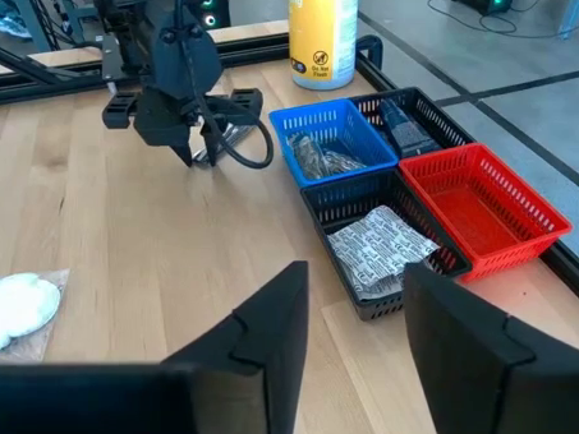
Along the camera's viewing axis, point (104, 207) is 51 cm out.
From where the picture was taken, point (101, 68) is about 74 cm away.
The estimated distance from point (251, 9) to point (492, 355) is 340 cm.
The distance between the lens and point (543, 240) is 37 cm.
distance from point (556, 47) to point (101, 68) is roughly 300 cm
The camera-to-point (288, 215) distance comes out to 48 cm.
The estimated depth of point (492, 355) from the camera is 6 cm.
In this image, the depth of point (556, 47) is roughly 264 cm.
